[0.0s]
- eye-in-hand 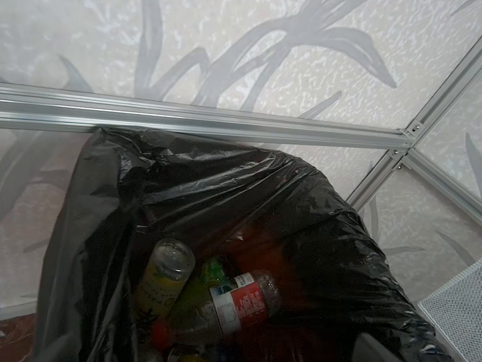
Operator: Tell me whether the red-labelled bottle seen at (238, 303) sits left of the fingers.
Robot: No
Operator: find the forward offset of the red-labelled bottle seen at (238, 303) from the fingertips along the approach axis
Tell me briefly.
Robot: Around 22.0 cm forward.
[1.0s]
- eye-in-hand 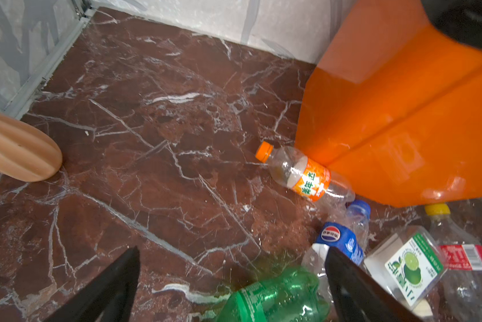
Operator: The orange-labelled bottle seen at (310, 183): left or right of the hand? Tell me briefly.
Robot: Going by the photo, right.
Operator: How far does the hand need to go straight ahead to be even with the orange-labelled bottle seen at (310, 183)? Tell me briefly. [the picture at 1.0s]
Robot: 17.4 cm from the fingertips.
